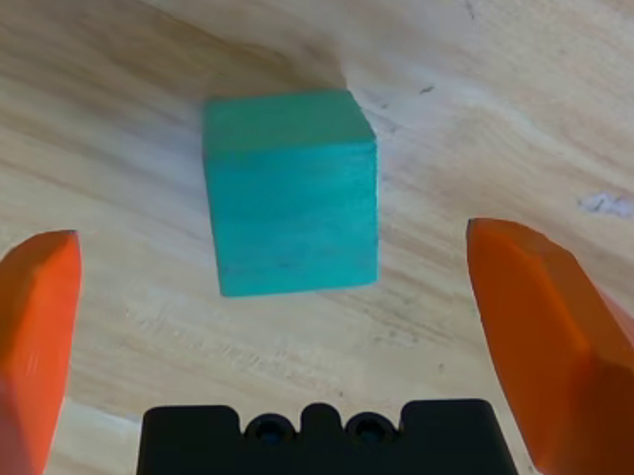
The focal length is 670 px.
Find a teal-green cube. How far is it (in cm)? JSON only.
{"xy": [290, 157], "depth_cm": 15.3}
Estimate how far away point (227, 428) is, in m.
0.075
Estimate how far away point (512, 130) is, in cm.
19.4
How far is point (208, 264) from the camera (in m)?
0.214
